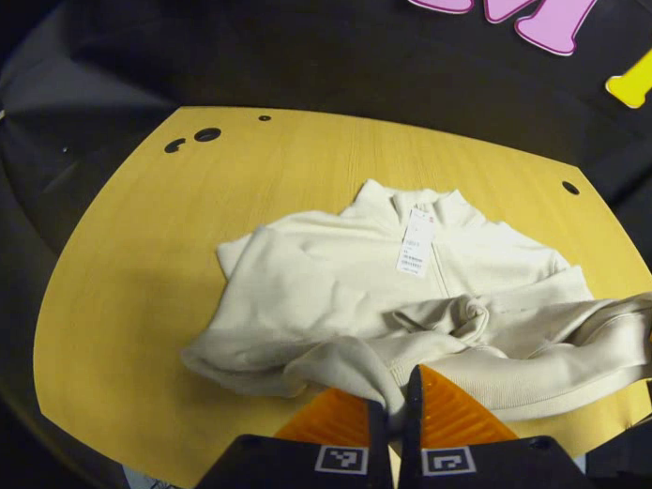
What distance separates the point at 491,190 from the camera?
561 mm

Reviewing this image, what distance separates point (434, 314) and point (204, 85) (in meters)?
0.628

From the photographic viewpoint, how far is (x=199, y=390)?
28.5 centimetres

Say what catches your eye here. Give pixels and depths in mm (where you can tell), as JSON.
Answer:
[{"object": "sweatshirt", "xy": [401, 305], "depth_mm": 368}, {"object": "paper tag", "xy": [416, 243], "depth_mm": 449}, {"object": "bench", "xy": [119, 268]}]

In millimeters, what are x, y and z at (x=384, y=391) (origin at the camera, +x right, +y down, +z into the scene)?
(20, 67, 106)

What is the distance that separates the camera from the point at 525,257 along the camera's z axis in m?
0.425

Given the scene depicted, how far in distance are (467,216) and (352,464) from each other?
516 mm

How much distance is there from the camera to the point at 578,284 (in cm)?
38.5

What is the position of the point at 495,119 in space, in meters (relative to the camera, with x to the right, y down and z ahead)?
(0.348, -0.309, 0.515)

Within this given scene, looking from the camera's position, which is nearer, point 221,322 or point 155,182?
point 221,322

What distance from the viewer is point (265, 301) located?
35.8 centimetres

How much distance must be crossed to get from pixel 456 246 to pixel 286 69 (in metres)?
0.471

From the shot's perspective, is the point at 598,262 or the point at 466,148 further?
the point at 466,148

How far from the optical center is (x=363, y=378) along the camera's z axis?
0.114m

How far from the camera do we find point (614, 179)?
0.546m

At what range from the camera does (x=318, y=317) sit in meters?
0.350

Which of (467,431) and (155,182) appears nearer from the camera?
(467,431)

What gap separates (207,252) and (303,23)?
16.72 inches
